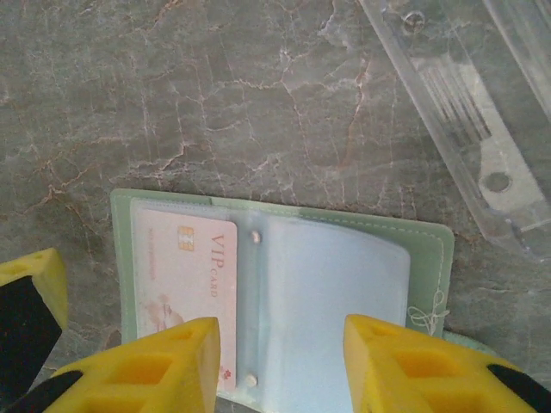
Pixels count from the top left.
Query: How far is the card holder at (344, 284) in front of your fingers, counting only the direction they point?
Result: 42 mm
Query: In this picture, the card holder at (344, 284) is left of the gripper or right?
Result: right
